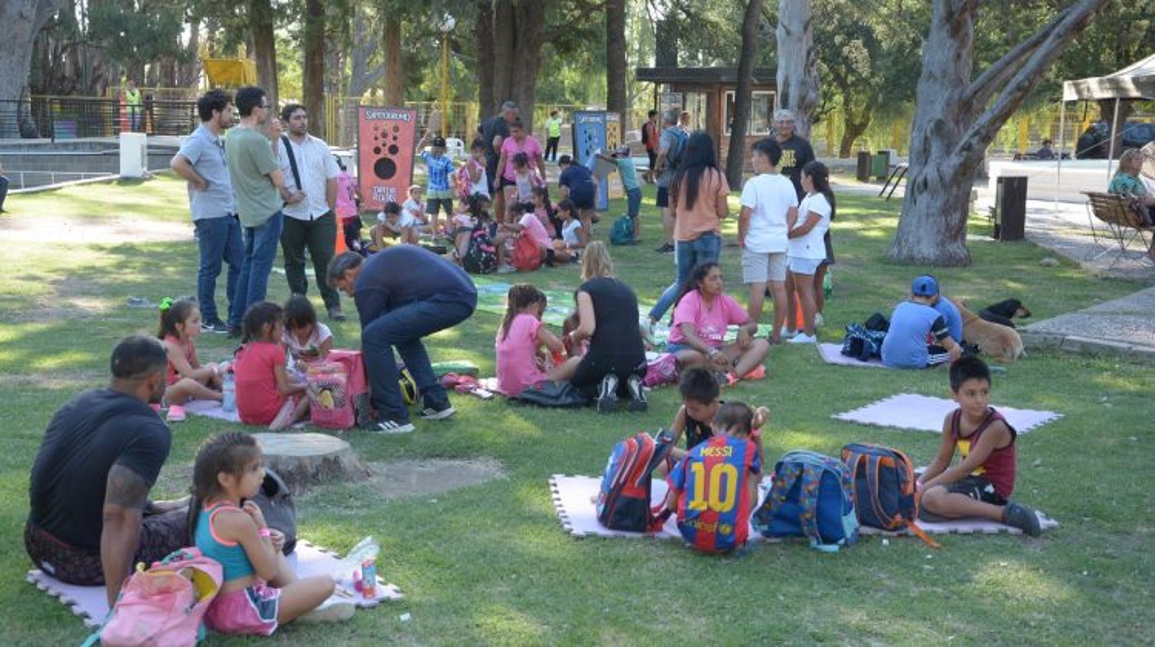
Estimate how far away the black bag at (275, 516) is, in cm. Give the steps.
Opposite edges: (266, 469), (287, 555)
Physical size ≈ 36.1 cm
Apparent size = √((287 - 266)² + (555 - 469)²) = 89 px
Focal length ≈ 1260 px
Distance = focal length · physical size / apparent size = 1260 · 36.1 / 89 = 511.1 cm
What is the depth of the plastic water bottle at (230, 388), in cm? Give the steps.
Opposite edges: (229, 368), (229, 413)
Physical size ≈ 27.8 cm
Apparent size = 413 - 368 = 45 px
Distance = focal length · physical size / apparent size = 1260 · 27.8 / 45 = 778.4 cm
